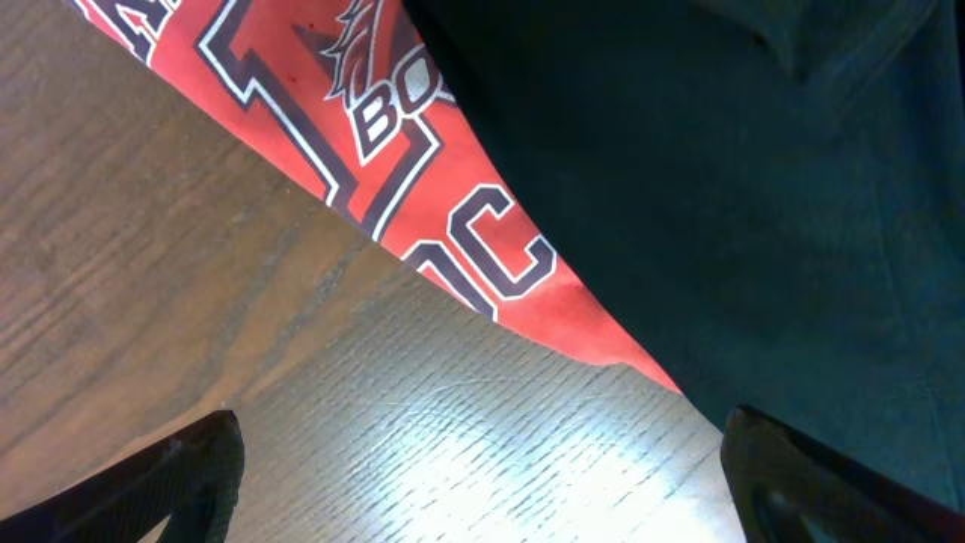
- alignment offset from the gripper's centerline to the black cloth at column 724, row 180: right by 10.1 centimetres, up by 2.1 centimetres
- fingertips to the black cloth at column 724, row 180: 16.4 centimetres
